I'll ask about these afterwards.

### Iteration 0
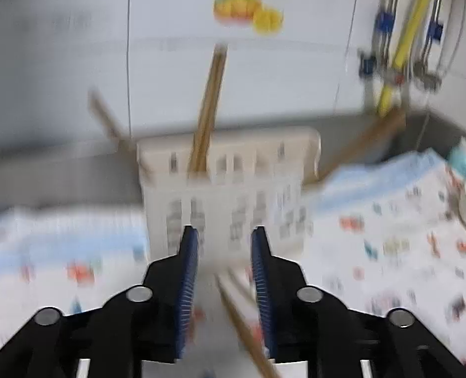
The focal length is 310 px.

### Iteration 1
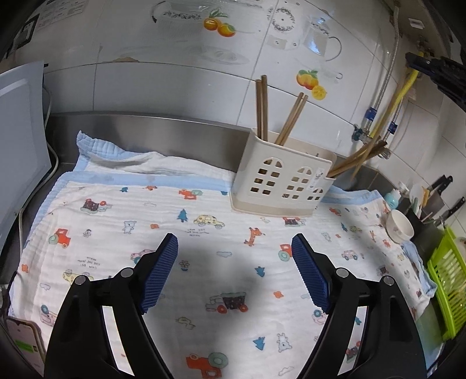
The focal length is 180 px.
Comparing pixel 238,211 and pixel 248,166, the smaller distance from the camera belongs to pixel 248,166.
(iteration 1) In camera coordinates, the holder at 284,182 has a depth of 30 cm.
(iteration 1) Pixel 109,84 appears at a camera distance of 25 cm.
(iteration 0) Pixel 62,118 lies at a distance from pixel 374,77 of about 50 cm.
